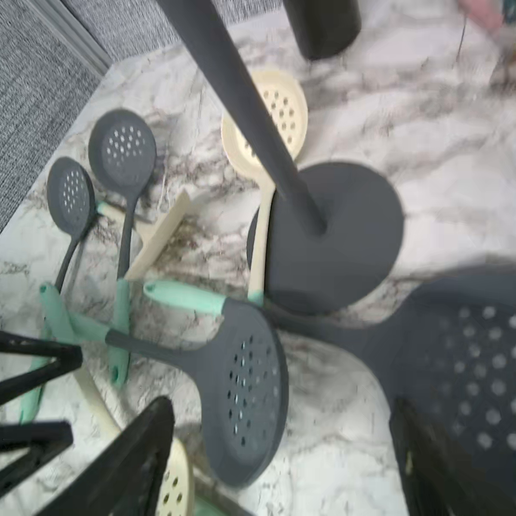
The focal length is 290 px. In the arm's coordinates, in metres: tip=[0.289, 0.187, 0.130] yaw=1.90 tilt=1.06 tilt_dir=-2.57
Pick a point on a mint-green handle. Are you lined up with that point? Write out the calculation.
Mint-green handle: pixel (170, 293)
Spot straight below the gripper: (355, 428)
Error right in the picture ≈ -0.156 m
Error up in the picture ≈ 0.103 m
Picture right, in the arm's axes = (cos(yaw), sin(yaw)) = (cos(1.90), sin(1.90)) = (-0.323, 0.946)
Picture up, in the arm's axes = (-sin(yaw), cos(yaw)) = (-0.946, -0.323)
Move = error right × picture right + error up × picture up = -0.156 × (-0.323, 0.946) + 0.103 × (-0.946, -0.323) = (-0.047, -0.181) m
New position = tip + move = (0.289, 0.187) + (-0.047, -0.181) = (0.242, 0.006) m
Distance to move = √((-0.047)² + (-0.181)²) = 0.187 m
Lined up (within 0.02 m)? 0.187 ≥ 0.02, so no
